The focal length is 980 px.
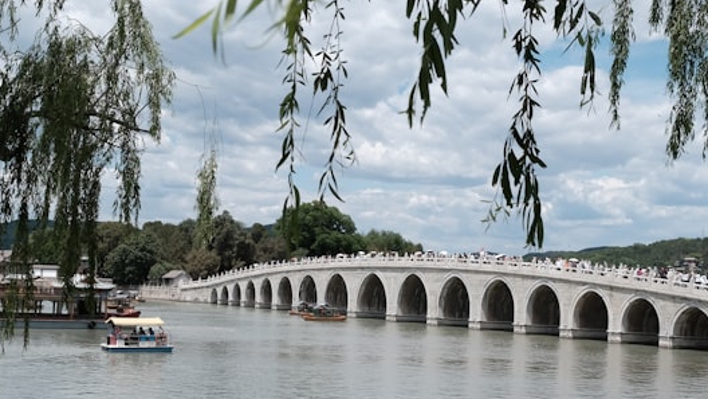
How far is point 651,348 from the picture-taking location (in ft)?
147

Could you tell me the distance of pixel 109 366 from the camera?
1151 inches

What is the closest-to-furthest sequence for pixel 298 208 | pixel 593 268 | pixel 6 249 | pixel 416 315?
1. pixel 298 208
2. pixel 6 249
3. pixel 593 268
4. pixel 416 315

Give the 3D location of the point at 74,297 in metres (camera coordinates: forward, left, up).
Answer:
(6.64, 1.95, -0.68)

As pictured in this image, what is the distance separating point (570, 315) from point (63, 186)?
1862 inches

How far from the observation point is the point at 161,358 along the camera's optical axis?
3263 centimetres

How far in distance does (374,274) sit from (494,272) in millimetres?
16449

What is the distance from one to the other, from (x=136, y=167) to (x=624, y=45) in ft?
10.4

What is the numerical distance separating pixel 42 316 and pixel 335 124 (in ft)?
139

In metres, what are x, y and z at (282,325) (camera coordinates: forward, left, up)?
(57.17, 4.24, -7.45)

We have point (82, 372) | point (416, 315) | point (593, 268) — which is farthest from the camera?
point (416, 315)

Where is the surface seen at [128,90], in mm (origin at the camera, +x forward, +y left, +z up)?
(6098, 1425, 685)

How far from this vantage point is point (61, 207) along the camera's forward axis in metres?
5.70

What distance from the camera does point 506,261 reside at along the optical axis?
5539 cm

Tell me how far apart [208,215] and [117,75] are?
105 centimetres

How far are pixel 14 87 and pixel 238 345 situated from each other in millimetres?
34598

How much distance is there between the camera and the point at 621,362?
122 ft

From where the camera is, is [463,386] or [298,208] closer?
[298,208]

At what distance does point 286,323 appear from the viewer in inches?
2393

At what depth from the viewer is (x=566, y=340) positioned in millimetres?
49364

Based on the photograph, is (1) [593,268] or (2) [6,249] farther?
(1) [593,268]

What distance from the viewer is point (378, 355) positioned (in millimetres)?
37191

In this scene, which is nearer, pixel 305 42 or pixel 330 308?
pixel 305 42
